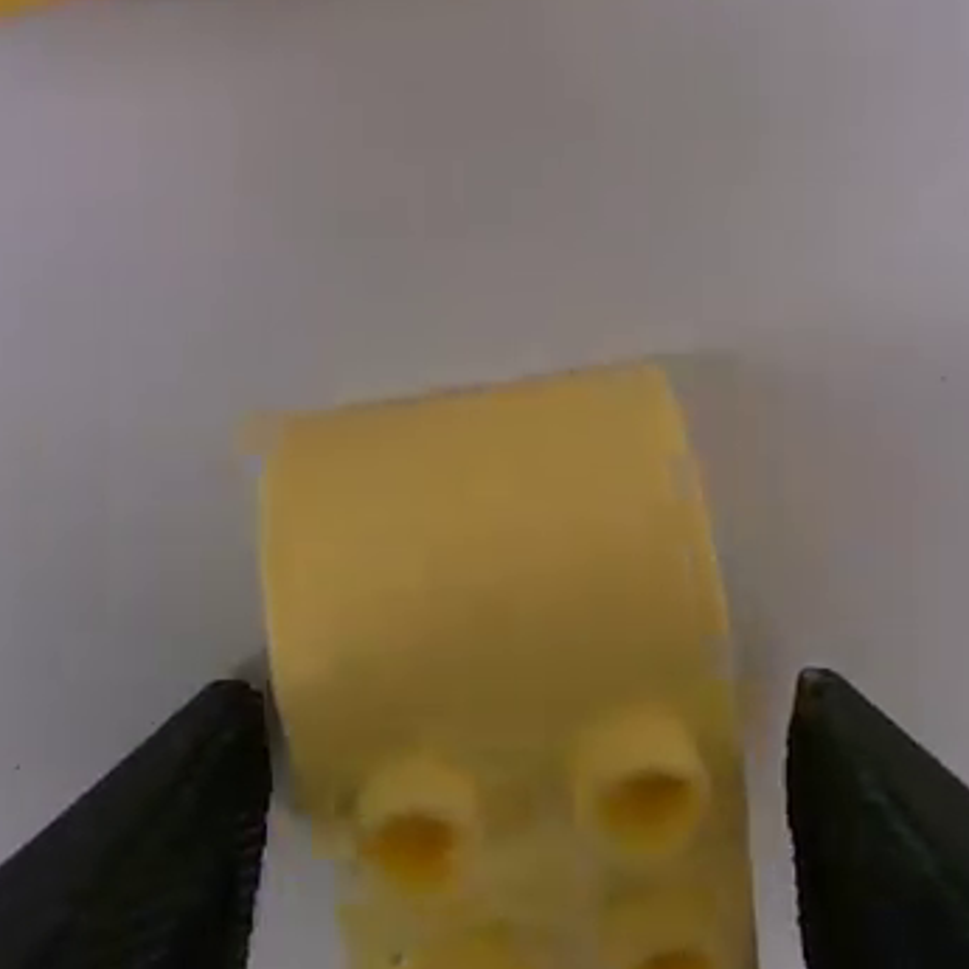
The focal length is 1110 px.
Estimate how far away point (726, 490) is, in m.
0.091
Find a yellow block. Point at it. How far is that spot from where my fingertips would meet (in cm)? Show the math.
Where the fingertips would meet: pixel (525, 737), depth ≈ 9.5 cm
Yellow block: pixel (501, 557), depth ≈ 7.8 cm
Forward = object depth − fingertip depth = 7.8 − 9.5 = -1.7 cm
Right of the fingertips ≈ -0.2 cm
Down from the fingertips ≈ -1.9 cm
Distance = √(forward² + right² + down²) = √((-1.7)² + (-0.2)² + (-1.9)²) = 2.6 cm
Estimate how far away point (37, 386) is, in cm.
8.3
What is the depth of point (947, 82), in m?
0.082
